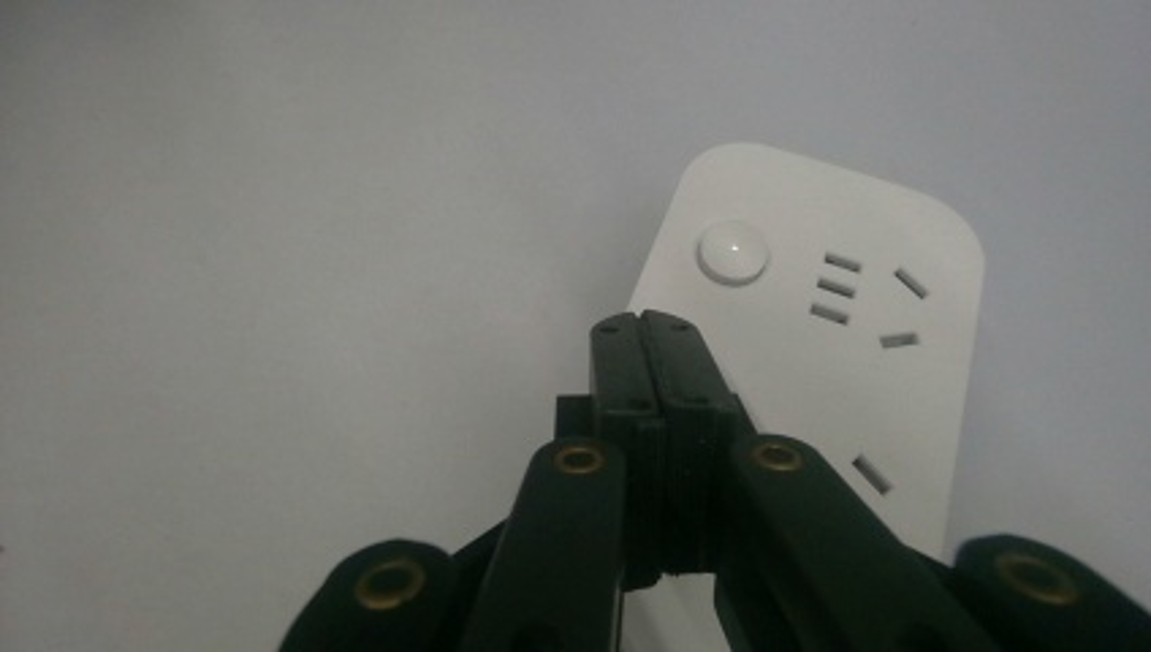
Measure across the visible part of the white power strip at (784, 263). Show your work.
Real span ~ 7.5 cm
Opposite edges: (681, 183), (961, 402)
Span in pixels = sqrt((961 - 681)**2 + (402 - 183)**2) = 355 px
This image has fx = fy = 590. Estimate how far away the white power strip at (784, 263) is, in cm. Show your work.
Distance from the camera = focal length * real span / span in pixels = 590 * 7.5 / 355 = 12.5 cm
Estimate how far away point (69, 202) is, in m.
0.172
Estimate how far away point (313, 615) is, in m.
0.052
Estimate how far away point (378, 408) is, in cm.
14.7
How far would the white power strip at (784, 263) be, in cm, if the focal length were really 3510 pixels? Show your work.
Distance from the camera = focal length * real span / span in pixels = 3510 * 7.5 / 355 = 74.2 cm
